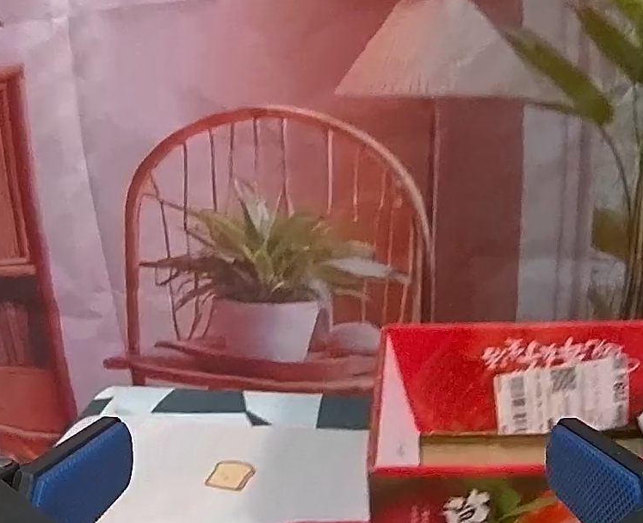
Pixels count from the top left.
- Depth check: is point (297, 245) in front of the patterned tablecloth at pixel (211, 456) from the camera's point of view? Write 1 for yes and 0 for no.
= 0
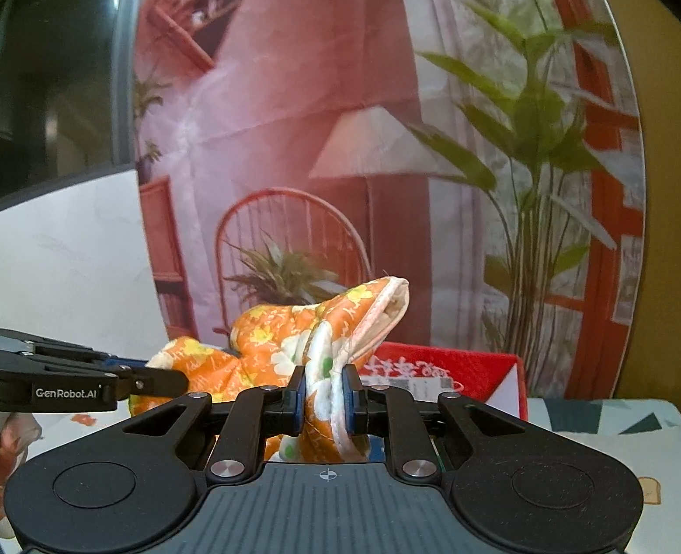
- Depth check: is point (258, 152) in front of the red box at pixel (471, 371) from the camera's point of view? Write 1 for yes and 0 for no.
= 0
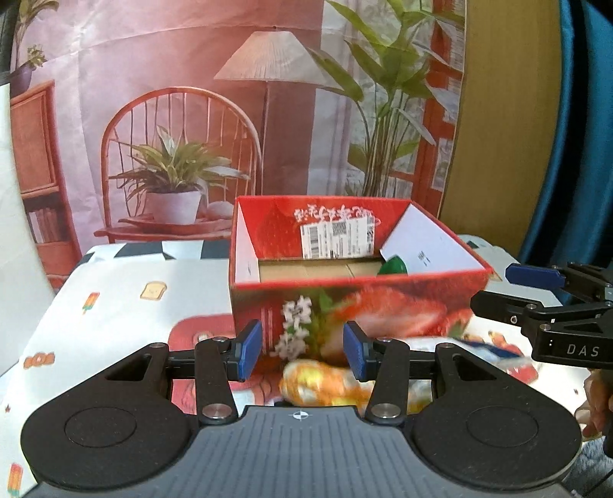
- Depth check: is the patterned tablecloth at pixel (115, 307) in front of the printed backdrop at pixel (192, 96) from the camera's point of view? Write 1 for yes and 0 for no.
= 1
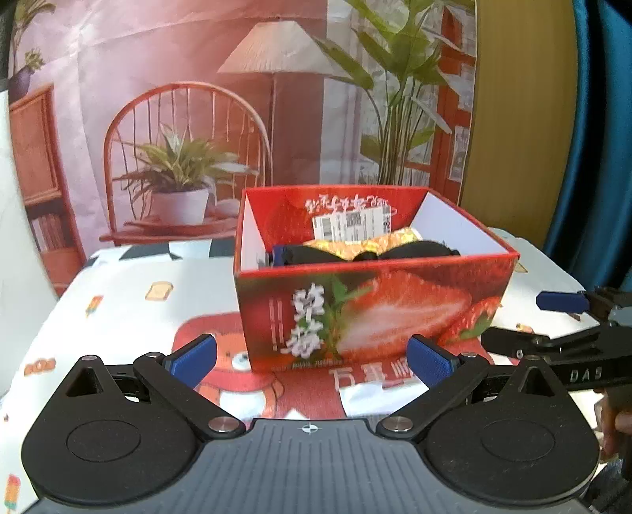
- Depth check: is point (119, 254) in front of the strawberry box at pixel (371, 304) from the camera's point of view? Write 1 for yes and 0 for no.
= 0
